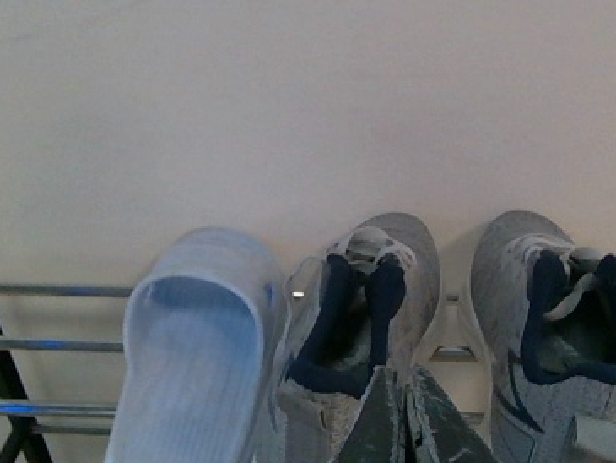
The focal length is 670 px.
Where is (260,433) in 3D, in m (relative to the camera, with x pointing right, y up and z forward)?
(-0.022, -0.096, 0.321)

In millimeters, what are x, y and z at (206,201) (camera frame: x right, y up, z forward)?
(-76, 22, 514)

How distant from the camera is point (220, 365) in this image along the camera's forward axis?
0.427 m

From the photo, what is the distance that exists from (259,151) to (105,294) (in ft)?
0.563

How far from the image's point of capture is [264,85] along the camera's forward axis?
46.1 cm

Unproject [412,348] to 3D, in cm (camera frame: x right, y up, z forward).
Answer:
(6.1, -6.8, 38.9)

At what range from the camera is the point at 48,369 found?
64.7cm

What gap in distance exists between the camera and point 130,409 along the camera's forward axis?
399 millimetres

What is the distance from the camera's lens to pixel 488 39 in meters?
0.430

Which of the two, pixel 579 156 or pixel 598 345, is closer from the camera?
pixel 598 345

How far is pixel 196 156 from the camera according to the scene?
1.625ft

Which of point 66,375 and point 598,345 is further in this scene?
point 66,375

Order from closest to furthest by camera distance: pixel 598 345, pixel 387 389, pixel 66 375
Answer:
pixel 387 389 → pixel 598 345 → pixel 66 375

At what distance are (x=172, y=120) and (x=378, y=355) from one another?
240mm

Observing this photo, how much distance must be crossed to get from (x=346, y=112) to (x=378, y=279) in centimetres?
15.3

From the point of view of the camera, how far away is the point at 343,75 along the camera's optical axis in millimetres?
451

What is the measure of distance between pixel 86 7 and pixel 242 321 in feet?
0.755

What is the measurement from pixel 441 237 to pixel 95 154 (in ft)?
0.870

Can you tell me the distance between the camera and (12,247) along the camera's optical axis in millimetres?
553

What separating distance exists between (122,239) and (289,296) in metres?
0.144

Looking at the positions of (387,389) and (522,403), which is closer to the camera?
(387,389)

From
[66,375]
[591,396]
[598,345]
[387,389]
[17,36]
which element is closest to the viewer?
[387,389]

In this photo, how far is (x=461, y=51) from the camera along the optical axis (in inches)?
17.13
